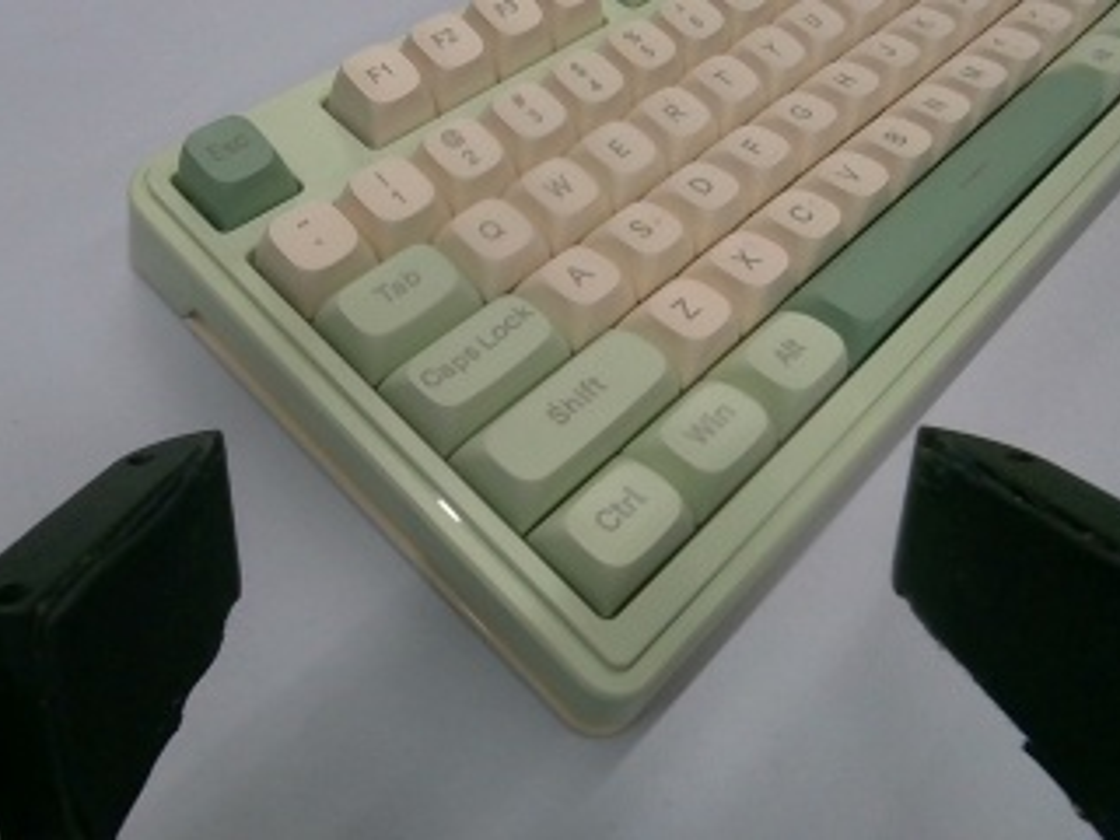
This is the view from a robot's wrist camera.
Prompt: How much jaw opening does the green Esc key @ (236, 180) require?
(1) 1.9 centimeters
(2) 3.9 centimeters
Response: (1) 1.9 centimeters

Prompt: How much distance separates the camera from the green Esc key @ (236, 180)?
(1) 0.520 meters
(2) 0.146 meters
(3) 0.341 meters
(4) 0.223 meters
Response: (2) 0.146 meters

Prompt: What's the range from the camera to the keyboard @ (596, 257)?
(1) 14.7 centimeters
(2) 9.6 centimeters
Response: (1) 14.7 centimeters

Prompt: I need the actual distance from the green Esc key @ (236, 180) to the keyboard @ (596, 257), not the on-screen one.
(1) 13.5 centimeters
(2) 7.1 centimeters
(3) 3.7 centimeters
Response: (2) 7.1 centimeters

